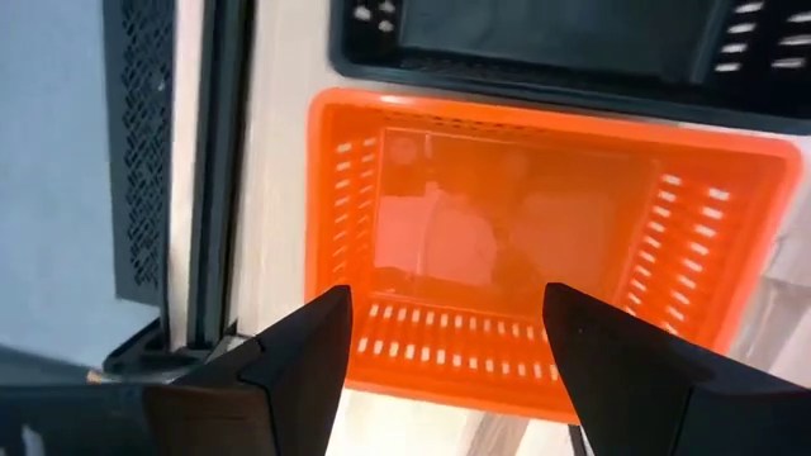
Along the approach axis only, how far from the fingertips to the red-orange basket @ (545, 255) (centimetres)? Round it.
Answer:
Approx. 11 cm.
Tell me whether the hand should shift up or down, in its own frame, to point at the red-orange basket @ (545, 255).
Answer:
Down.
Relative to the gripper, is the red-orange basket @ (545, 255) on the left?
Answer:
No.
